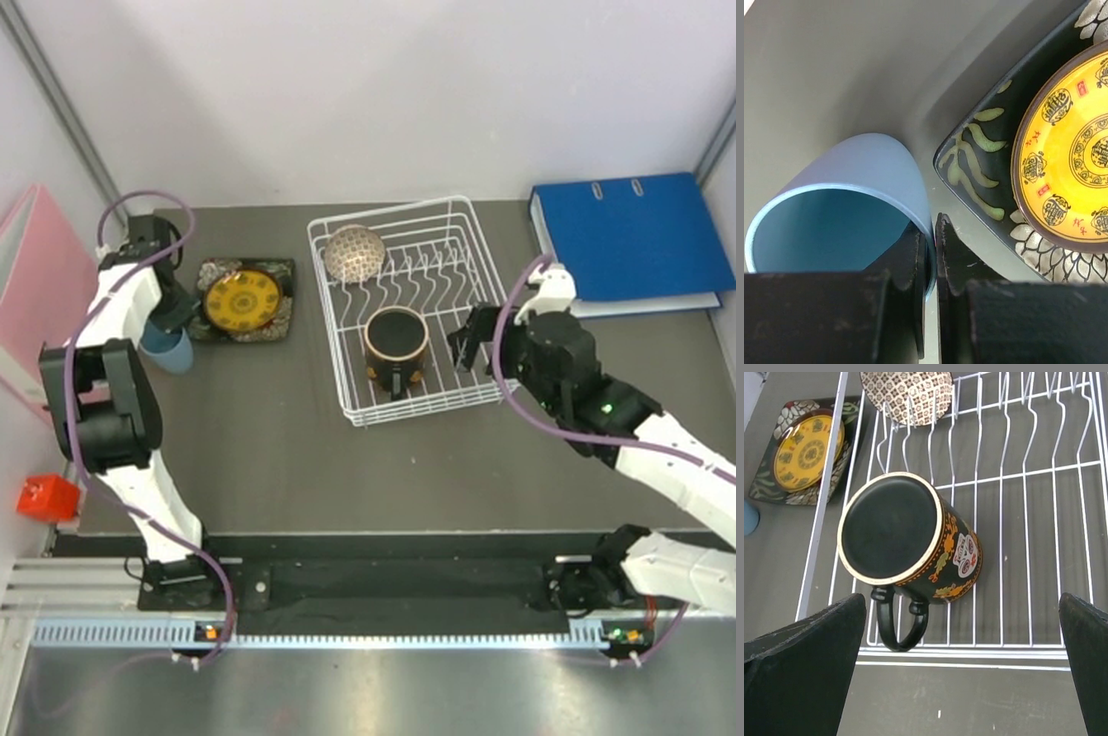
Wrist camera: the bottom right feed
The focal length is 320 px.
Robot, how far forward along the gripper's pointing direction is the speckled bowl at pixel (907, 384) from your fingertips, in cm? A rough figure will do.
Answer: 36 cm.
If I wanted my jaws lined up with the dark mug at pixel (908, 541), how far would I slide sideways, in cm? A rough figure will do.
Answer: 5 cm left.
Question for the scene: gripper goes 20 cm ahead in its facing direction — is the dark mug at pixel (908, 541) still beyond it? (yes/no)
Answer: No.
